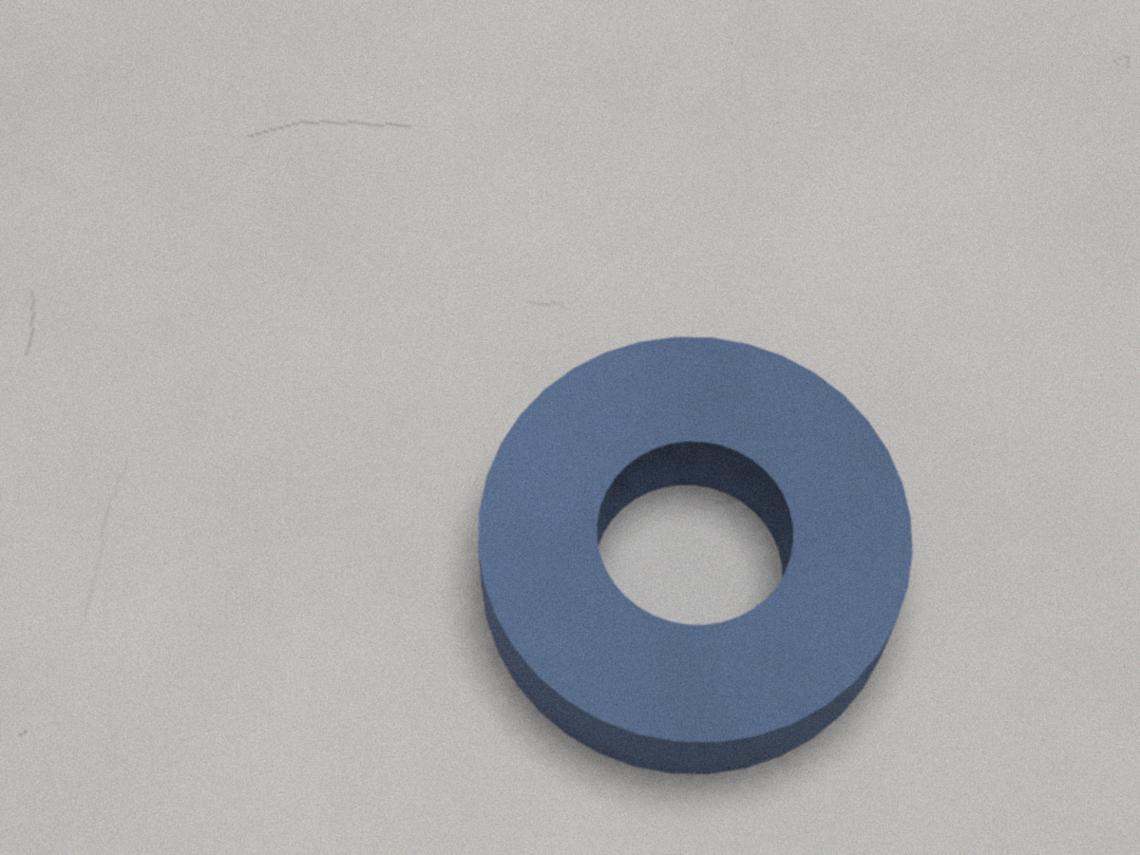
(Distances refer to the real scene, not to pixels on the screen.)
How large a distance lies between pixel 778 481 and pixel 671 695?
4.1 centimetres

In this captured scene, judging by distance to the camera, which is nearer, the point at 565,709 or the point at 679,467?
the point at 565,709

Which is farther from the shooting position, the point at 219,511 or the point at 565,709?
the point at 219,511

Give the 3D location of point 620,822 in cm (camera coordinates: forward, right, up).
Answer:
(35.7, 0.8, -6.4)

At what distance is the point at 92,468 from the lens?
1.252 ft

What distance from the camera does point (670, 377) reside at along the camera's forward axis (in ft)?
1.210

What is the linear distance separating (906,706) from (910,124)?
0.371ft

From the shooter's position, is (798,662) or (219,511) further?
(219,511)

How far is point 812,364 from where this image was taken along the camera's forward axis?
0.391 metres

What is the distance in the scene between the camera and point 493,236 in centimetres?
40.1

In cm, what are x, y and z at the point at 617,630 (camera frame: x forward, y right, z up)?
(35.1, 0.8, -3.2)

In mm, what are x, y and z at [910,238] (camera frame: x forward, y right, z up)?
(402, 62, 34)

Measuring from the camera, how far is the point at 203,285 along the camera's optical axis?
0.396 metres

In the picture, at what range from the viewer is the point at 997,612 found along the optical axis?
373 millimetres

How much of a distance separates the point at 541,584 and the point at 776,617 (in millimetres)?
38

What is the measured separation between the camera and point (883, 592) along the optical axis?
1.160 feet

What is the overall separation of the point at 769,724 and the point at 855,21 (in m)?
0.148

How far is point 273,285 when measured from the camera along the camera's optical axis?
1.301 feet

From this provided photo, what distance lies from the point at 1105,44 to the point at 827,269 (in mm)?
74

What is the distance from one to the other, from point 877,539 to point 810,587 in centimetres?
1.4

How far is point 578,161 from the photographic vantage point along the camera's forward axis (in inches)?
16.05
